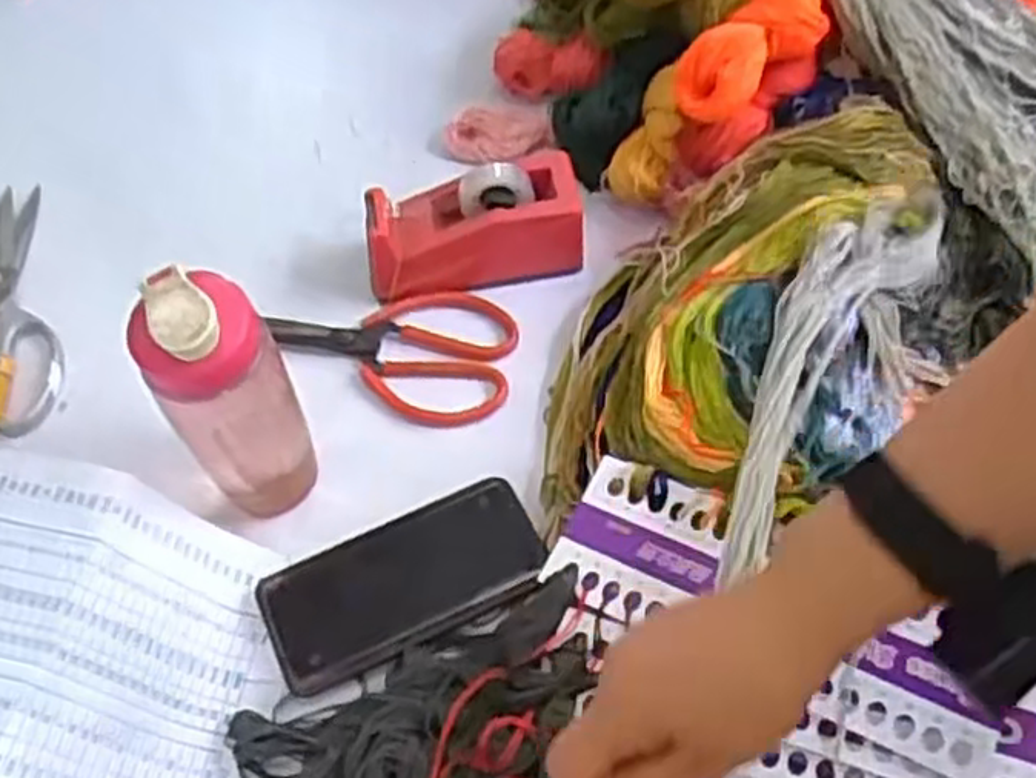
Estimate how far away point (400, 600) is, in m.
0.619
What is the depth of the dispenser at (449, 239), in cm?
72.8
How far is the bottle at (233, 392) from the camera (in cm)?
58.8
